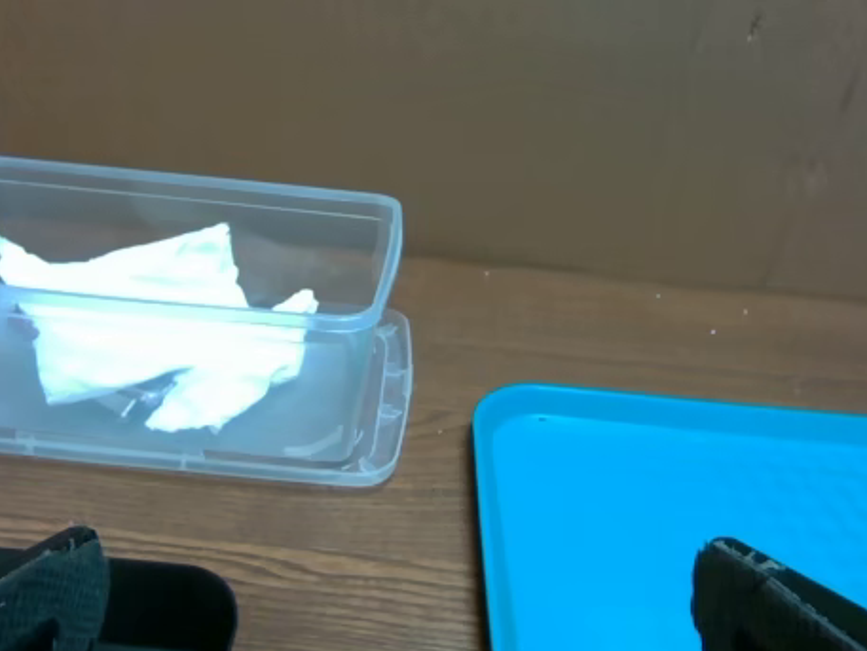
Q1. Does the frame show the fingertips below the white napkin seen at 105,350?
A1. Yes.

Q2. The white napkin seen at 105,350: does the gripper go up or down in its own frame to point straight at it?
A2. Move down.

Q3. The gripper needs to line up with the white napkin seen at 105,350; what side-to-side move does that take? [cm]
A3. 15.6 centimeters to the left or so.

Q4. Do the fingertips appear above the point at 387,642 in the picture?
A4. Yes.

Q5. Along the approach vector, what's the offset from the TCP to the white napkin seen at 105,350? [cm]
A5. Approx. 21.6 centimeters.

